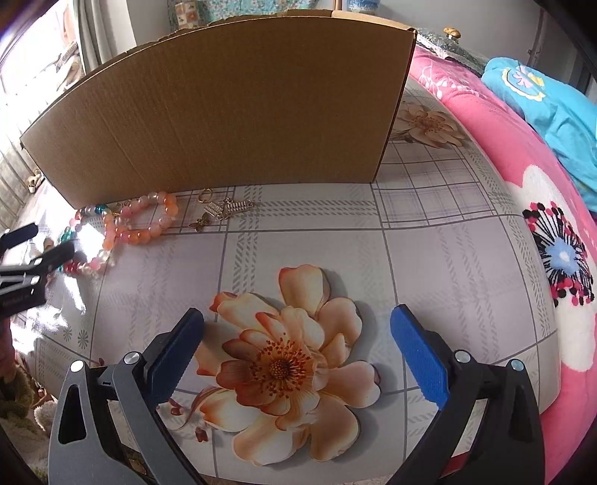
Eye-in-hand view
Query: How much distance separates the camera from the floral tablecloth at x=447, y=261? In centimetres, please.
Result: around 12 cm
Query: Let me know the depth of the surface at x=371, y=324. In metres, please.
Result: around 0.11 m
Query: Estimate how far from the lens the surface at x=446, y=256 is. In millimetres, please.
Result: around 122 mm
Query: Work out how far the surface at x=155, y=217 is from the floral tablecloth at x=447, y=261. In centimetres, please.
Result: around 20 cm
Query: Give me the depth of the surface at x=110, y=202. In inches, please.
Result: around 6 in
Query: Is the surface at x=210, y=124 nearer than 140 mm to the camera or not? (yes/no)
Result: yes
